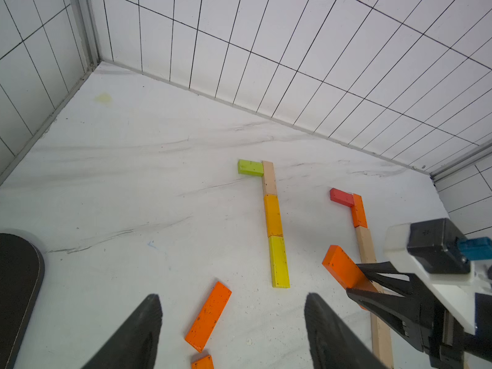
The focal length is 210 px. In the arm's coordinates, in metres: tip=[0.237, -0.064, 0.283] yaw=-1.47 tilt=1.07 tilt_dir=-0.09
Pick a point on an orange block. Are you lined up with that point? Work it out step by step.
Orange block: pixel (198, 336)
Going straight down, the gripper lands at: (169, 319)
Gap right in the picture ≈ 0.042 m
Gap up in the picture ≈ -0.019 m
Picture right, in the arm's axes = (cos(yaw), sin(yaw)) = (cos(-1.47), sin(-1.47)) = (0.101, -0.995)
Picture up, in the arm's axes = (-sin(yaw), cos(yaw)) = (0.995, 0.101)
Move = gap right * picture right + gap up * picture up = 0.042 * (0.101, -0.995) + (-0.019) * (0.995, 0.101) = (-0.015, -0.044) m
Goal = tip + move = (0.237, -0.064) + (-0.015, -0.044) = (0.222, -0.108) m
Length of the move = sqrt((-0.015)^2 + (-0.044)^2) = 0.046 m
Lined up (within 0.02 m)? 0.046 >= 0.02, so no
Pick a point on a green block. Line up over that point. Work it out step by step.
Green block: pixel (251, 168)
Going straight down, the gripper lands at: (169, 319)
Gap right in the picture ≈ 0.144 m
Gap up in the picture ≈ 0.281 m
Picture right, in the arm's axes = (cos(yaw), sin(yaw)) = (cos(-1.47), sin(-1.47)) = (0.101, -0.995)
Picture up, in the arm's axes = (-sin(yaw), cos(yaw)) = (0.995, 0.101)
Move = gap right * picture right + gap up * picture up = 0.144 * (0.101, -0.995) + 0.281 * (0.995, 0.101) = (0.294, -0.115) m
Goal = tip + move = (0.237, -0.064) + (0.294, -0.115) = (0.531, -0.179) m
Length of the move = sqrt(0.294^2 + (-0.115)^2) = 0.316 m
Lined up before the move (within 0.02 m)? 0.316 >= 0.02, so no
